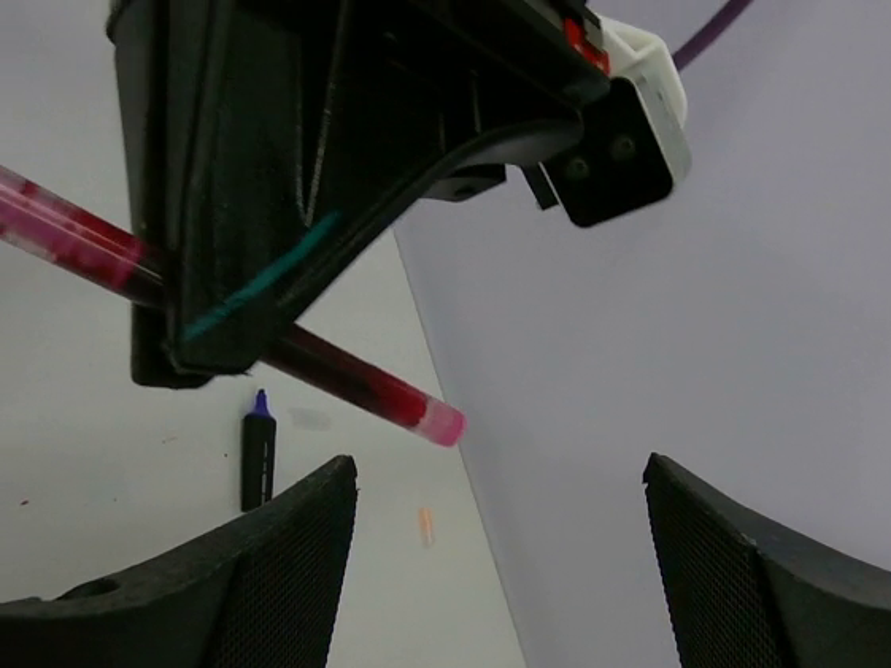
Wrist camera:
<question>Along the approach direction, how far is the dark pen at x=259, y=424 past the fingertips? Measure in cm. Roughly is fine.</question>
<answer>roughly 20 cm</answer>
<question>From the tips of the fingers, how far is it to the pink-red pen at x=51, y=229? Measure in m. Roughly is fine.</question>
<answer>roughly 0.10 m</answer>
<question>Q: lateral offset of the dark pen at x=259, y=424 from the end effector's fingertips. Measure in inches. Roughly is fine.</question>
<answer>left 7 in</answer>
